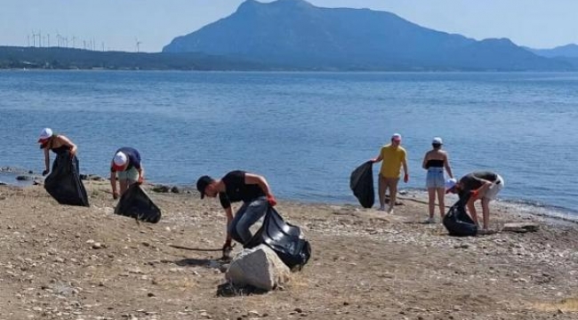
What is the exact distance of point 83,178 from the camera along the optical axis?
24.8 metres

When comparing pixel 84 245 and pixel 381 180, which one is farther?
pixel 381 180

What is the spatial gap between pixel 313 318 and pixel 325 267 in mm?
3051

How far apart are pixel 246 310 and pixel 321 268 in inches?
110

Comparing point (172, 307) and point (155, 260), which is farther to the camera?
point (155, 260)

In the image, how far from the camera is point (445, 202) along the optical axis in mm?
21250

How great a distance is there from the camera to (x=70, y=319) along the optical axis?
862 cm

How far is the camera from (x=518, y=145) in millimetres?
40375

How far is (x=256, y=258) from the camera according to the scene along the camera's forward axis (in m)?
9.81

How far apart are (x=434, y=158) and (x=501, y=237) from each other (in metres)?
2.14

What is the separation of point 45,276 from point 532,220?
12.9 metres

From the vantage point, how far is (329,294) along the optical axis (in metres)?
9.91

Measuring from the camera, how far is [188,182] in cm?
2708

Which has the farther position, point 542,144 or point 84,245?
point 542,144

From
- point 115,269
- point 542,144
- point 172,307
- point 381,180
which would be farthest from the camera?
point 542,144

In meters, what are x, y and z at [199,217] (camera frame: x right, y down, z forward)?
(-1.57, 1.01, 15.85)

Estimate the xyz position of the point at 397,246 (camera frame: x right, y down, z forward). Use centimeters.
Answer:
(165, 132, 1379)

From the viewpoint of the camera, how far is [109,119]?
179ft

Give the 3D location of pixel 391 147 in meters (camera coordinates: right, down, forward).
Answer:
(1.97, -0.25, 17.31)

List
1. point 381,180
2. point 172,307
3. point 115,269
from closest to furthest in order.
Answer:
point 172,307 < point 115,269 < point 381,180

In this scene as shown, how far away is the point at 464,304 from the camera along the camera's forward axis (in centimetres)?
948

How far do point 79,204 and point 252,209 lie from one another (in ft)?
15.7

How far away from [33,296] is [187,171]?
20696 millimetres
